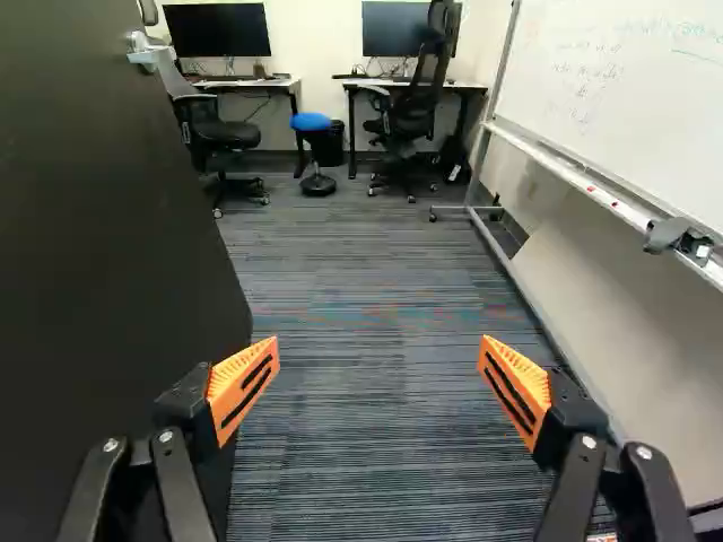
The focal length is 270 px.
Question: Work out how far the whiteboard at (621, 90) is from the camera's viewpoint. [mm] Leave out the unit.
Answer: 797

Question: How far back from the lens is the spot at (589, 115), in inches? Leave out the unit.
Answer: 36.4

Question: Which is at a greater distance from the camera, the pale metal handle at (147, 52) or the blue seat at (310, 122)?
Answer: blue seat

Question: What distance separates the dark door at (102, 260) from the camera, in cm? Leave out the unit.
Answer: 39.8

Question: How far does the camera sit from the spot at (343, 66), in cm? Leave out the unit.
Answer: 255.5

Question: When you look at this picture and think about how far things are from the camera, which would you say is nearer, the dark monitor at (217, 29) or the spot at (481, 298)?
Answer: spot at (481, 298)

